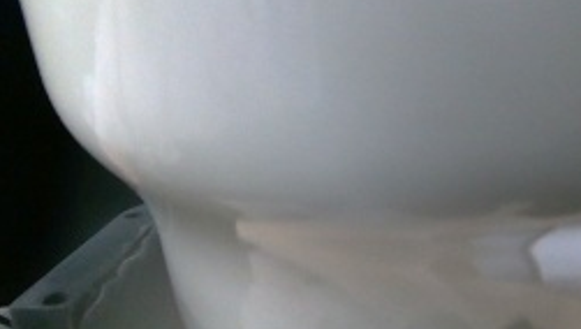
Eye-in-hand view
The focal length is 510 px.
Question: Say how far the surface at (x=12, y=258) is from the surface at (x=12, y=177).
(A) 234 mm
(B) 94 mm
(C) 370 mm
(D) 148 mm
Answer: (A) 234 mm

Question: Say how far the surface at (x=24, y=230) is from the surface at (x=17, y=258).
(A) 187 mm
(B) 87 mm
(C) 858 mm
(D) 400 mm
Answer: (B) 87 mm

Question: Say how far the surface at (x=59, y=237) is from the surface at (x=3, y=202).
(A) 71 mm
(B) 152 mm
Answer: (B) 152 mm

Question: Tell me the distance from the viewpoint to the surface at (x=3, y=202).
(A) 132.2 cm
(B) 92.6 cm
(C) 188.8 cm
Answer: (A) 132.2 cm

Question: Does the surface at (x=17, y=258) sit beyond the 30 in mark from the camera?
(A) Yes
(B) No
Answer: (A) Yes

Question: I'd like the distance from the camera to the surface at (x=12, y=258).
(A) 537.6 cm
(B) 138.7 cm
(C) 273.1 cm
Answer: (B) 138.7 cm

